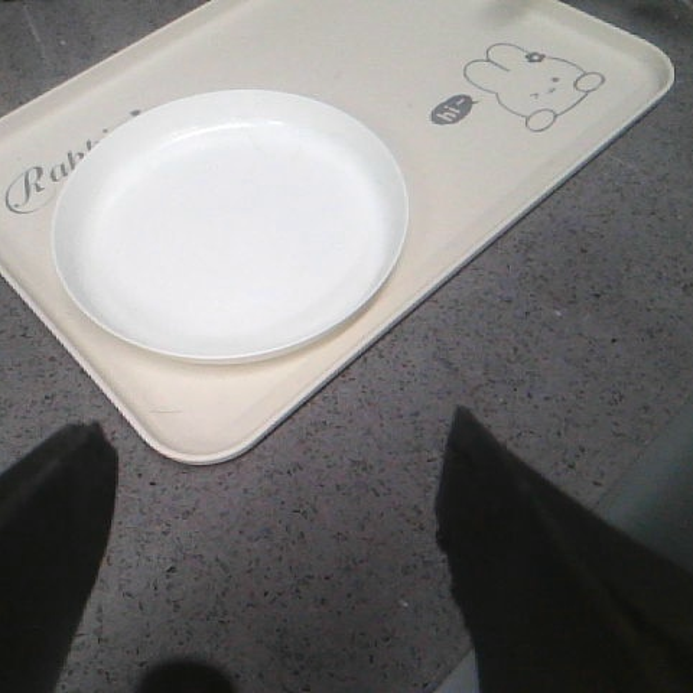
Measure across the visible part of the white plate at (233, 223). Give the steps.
Physical size ≈ 18.0 cm
Edge pixels: (54, 225), (406, 225)
Size in the image = 406 - 54 = 352 px
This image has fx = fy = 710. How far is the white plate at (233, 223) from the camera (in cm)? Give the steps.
Distance = focal length × physical size / size in the image = 710 × 18.0 / 352 = 36.3 cm
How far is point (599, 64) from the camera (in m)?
0.437
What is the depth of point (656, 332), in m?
0.330
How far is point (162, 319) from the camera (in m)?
0.347
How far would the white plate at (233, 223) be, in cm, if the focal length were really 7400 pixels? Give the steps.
Distance = focal length × physical size / size in the image = 7400 × 18.0 / 352 = 378.4 cm
